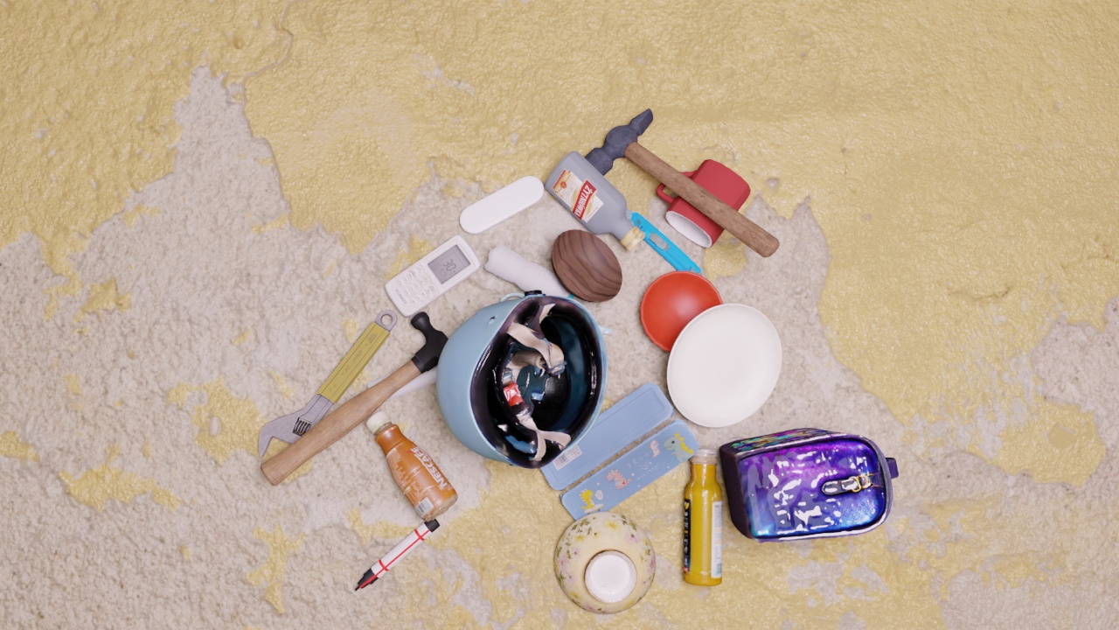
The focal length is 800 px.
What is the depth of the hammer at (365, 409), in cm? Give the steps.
Opposite edges: (277, 485), (436, 329)
Actual size across the view ≈ 30.7 cm
Size in pixels = sqrt((436 - 277)^2 + (485 - 329)^2) = 223 px
Depth = focal length * actual size / size in pixels = 800 * 30.7 / 223 = 110.1 cm
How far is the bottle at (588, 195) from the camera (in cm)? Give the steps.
Opposite edges: (556, 165), (638, 244)
Actual size across the view ≈ 16.6 cm
Size in pixels = sqrt((638 - 556)^2 + (244 - 165)^2) = 114 px
Depth = focal length * actual size / size in pixels = 800 * 16.6 / 114 = 116.5 cm
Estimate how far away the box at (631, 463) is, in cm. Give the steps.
Opposite edges: (561, 503), (682, 421)
Actual size across the view ≈ 20.5 cm
Size in pixels = sqrt((682 - 561)^2 + (503 - 421)^2) = 146 px
Depth = focal length * actual size / size in pixels = 800 * 20.5 / 146 = 112.3 cm
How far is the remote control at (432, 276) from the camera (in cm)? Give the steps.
Opposite edges: (393, 304), (471, 248)
Actual size across the view ≈ 14.0 cm
Size in pixels = sqrt((471 - 393)^2 + (304 - 248)^2) = 96 px
Depth = focal length * actual size / size in pixels = 800 * 14.0 / 96 = 116.7 cm
